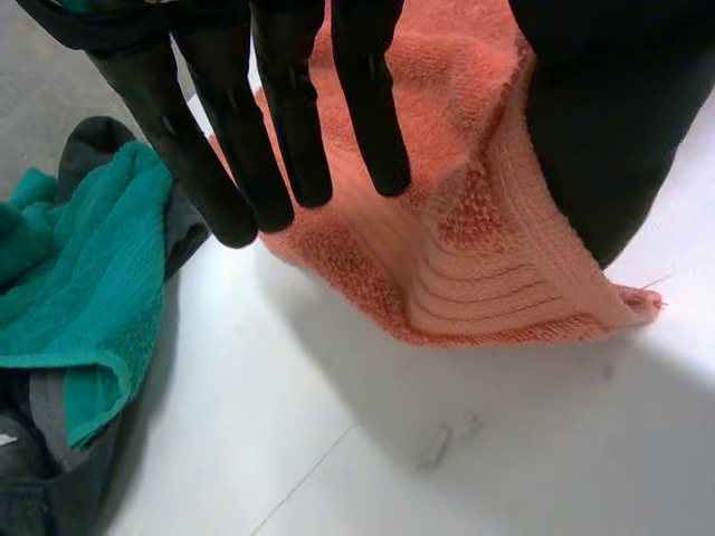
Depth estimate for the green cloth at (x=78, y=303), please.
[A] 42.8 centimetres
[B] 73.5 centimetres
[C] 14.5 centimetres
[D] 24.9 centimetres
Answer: [D] 24.9 centimetres
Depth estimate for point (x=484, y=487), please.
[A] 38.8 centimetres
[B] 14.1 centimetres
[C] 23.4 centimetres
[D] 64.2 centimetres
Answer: [B] 14.1 centimetres
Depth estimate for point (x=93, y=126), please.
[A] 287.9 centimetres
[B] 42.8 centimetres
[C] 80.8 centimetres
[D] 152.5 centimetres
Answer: [B] 42.8 centimetres
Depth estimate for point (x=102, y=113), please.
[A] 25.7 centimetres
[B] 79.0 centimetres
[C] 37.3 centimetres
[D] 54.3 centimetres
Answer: [D] 54.3 centimetres
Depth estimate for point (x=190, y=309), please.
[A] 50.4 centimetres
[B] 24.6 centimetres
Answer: [B] 24.6 centimetres
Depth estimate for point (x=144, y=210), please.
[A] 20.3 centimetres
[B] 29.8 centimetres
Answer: [B] 29.8 centimetres
